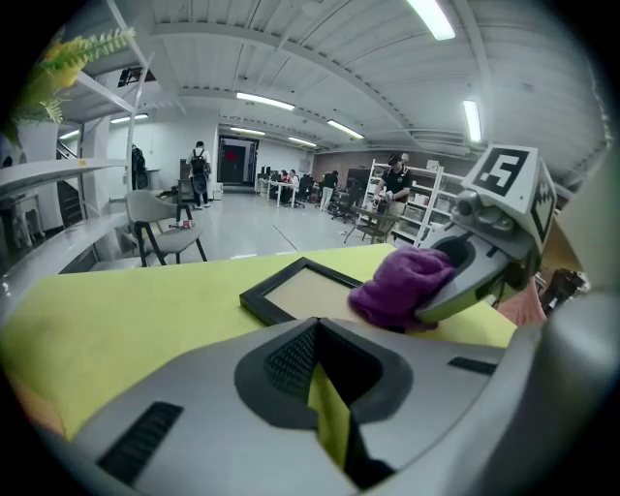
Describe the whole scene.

A gripper holds a bunched purple cloth over a yellow-green tabletop, next to a dark picture frame lying flat. Behind the table is a large, bright room with a grey chair, shelves and several people, some near desks in the distance. Long strip lights hang from the pale, ridged ceiling.

Give me the depth of the point at <399, 287>. Report lengths in feet.

0.4

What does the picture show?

A wide-angle view of a robotic gripper holding a cloth beside a frame on a table, in a large workspace with people in the background.

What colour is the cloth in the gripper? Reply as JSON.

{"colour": "purple"}

